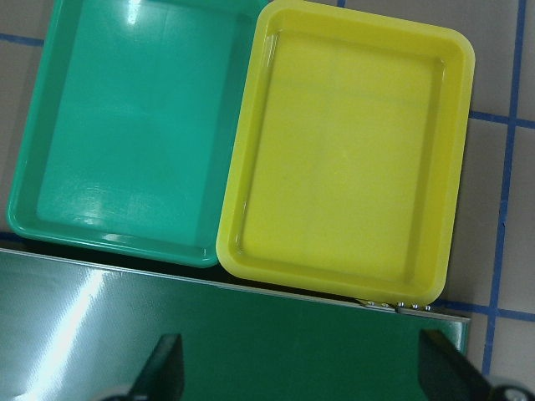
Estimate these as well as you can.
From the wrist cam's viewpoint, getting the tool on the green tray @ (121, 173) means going up.
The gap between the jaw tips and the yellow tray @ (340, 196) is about 32 centimetres.
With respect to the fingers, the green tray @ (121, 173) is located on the left.
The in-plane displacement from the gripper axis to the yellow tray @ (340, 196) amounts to 7 centimetres right and 3 centimetres up.
